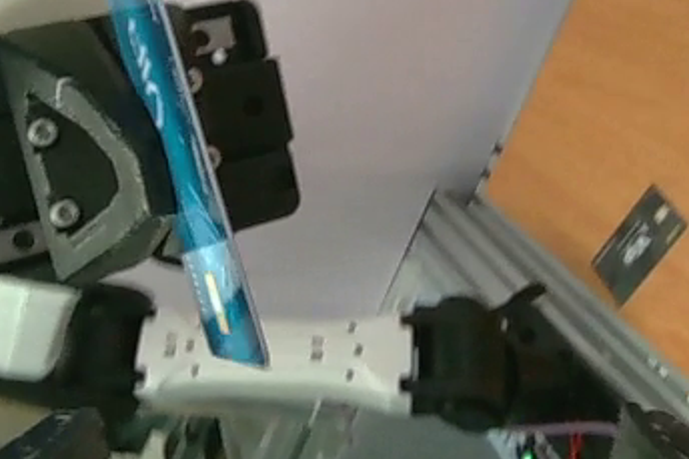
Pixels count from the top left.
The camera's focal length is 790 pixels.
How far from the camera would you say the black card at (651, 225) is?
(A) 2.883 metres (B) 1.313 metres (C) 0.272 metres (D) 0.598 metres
(D) 0.598 metres
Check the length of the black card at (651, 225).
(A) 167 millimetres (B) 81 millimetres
(B) 81 millimetres
